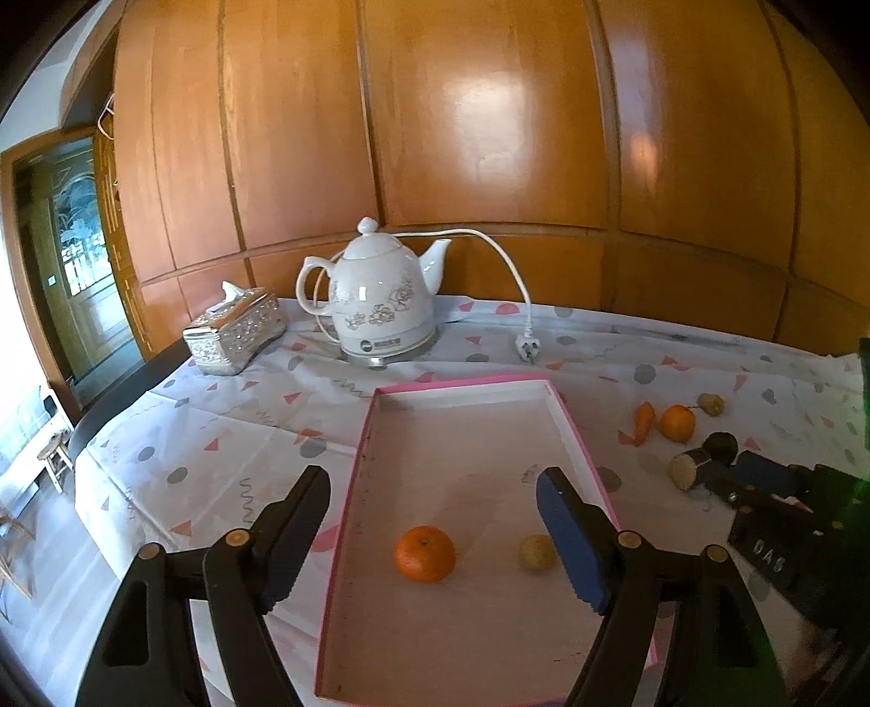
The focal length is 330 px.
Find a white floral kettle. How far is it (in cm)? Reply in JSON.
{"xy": [381, 288], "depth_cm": 41.2}
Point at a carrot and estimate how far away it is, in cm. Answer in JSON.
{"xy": [645, 416], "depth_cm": 29.7}
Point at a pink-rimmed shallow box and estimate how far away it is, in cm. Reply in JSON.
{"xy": [451, 455], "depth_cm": 29.8}
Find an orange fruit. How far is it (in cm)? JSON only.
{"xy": [424, 556], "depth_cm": 18.2}
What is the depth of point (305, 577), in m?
0.201
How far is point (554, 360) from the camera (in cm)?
42.2
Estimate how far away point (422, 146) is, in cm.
44.4
